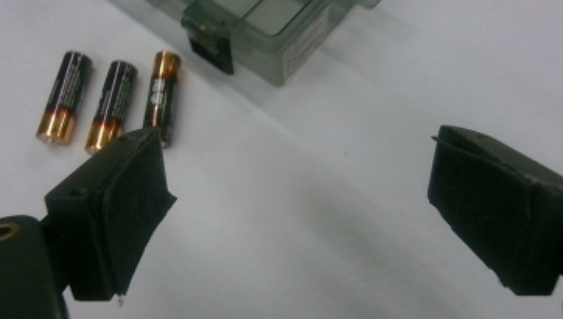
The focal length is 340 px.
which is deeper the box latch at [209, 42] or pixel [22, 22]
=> Pixel [22, 22]
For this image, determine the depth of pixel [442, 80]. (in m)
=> About 0.173 meters
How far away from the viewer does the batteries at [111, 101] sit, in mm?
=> About 163 millimeters
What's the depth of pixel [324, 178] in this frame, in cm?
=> About 15.8 centimeters
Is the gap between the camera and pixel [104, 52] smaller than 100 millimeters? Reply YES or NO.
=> NO
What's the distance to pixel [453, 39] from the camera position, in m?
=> About 0.181 meters
